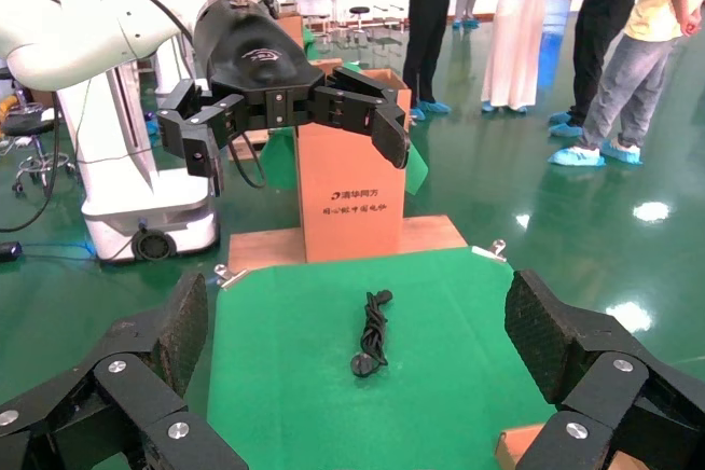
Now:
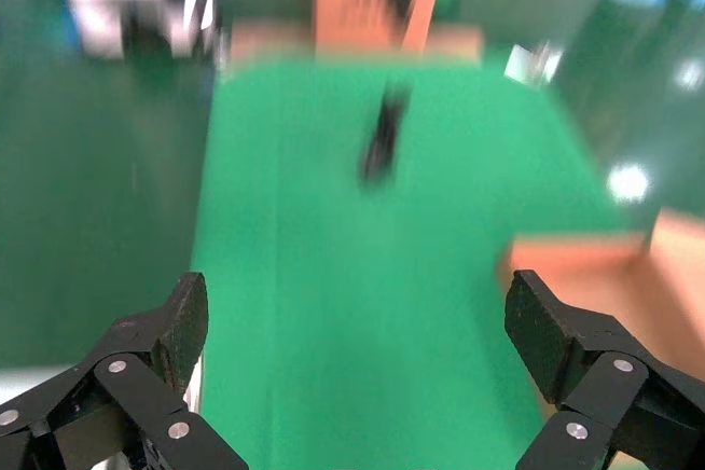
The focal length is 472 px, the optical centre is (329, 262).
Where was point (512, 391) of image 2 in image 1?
out of view
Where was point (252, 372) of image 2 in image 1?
out of view
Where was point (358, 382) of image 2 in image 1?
out of view
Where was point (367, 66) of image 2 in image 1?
[352, 264]
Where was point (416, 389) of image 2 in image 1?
out of view
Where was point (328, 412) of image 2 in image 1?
out of view
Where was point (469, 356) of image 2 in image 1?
out of view
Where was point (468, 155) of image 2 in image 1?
[453, 332]
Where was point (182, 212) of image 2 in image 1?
hidden
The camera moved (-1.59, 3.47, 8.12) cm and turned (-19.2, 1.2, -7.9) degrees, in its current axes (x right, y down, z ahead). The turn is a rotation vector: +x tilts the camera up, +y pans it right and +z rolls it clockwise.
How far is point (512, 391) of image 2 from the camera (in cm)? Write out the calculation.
Match in image 1: out of view, so can't triangulate
Estimated depth: about 48.0 cm
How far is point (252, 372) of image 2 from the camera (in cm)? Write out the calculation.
Match in image 1: out of view, so can't triangulate
Estimated depth: about 47.7 cm
